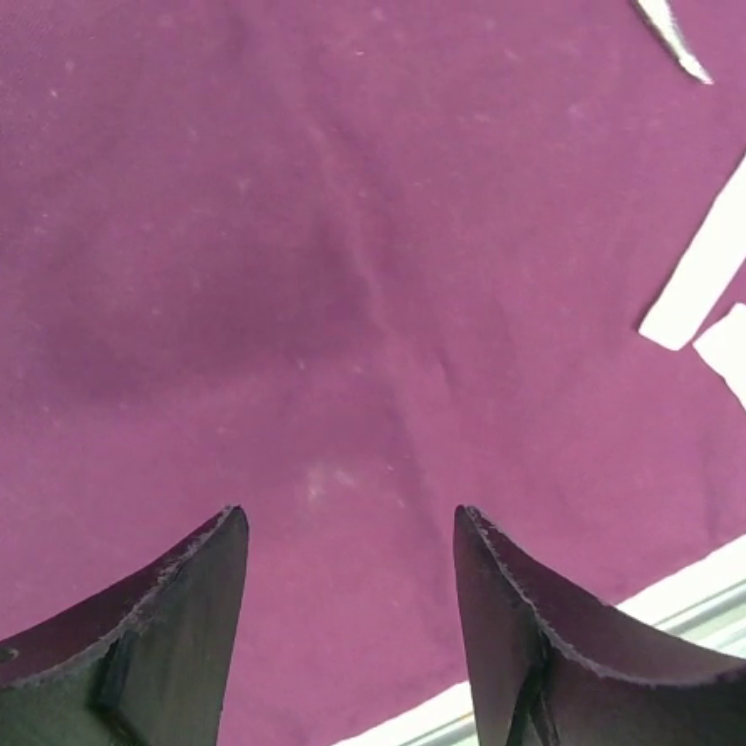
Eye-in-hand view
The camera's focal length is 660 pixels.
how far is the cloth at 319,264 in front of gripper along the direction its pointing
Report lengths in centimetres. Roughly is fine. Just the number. 7
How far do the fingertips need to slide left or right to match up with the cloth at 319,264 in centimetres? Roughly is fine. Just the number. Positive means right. -1
